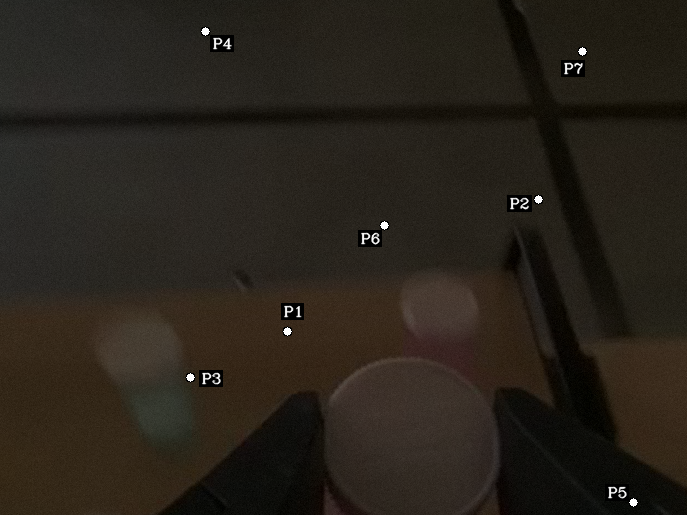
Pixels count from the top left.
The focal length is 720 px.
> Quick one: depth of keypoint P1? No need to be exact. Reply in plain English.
Looking through the camera, keypoint P1 is about 1 ft away.
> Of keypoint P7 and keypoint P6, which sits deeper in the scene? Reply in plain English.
Of the pair keypoint P7 and keypoint P6, the one farther out is keypoint P7.
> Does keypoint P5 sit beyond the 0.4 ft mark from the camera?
No.
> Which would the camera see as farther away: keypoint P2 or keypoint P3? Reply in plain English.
Between keypoint P2 and keypoint P3, the object deeper in the scene is keypoint P2.
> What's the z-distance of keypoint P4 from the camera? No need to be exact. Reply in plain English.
In camera coordinates, keypoint P4 has a depth of 7 ft.
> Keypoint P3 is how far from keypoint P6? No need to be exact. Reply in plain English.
Keypoint P3 lies at a distance from keypoint P6 of about 5 ft.
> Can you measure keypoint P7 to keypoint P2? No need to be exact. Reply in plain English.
The vector from keypoint P7 to keypoint P2 has a length of 2 ft.
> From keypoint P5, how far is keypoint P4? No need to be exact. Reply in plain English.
The direct distance between keypoint P5 and keypoint P4 works out to 7 ft.
